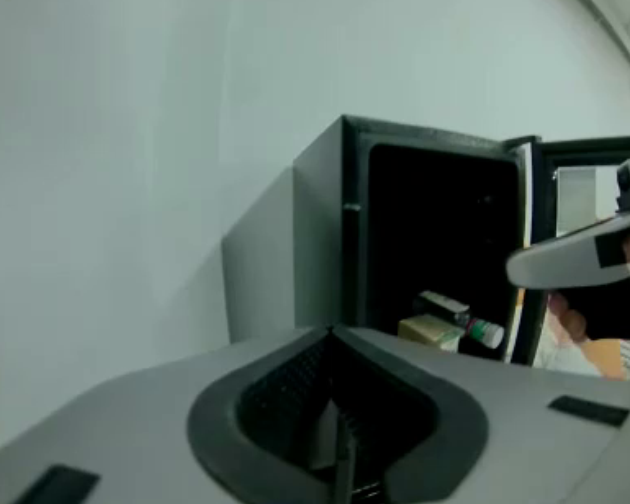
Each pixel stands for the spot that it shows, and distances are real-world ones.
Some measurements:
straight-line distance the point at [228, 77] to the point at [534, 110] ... 49.9 in.
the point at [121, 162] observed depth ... 15.9 in.
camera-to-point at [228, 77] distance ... 19.4 in.
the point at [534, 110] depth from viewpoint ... 30.3 in.
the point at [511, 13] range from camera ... 25.1 in.
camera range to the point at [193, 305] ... 21.1 in.
